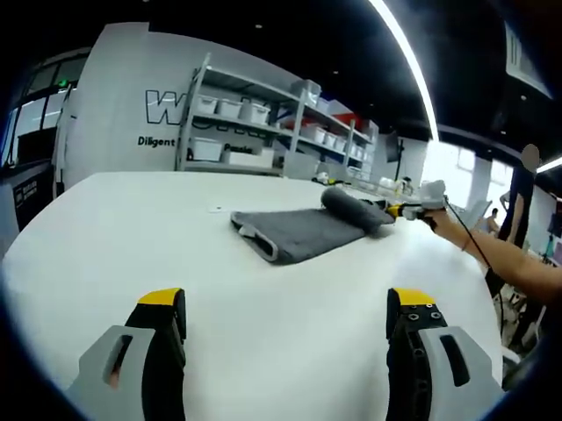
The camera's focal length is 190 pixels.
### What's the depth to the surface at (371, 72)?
7.5 feet

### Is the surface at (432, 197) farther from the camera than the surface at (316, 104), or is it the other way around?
the surface at (316, 104)

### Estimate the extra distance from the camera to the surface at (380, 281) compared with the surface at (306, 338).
0.3 feet

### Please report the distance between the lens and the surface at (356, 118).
14.8 feet

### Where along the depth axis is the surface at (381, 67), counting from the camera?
6.7 feet

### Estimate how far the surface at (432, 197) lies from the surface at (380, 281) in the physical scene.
0.9 feet

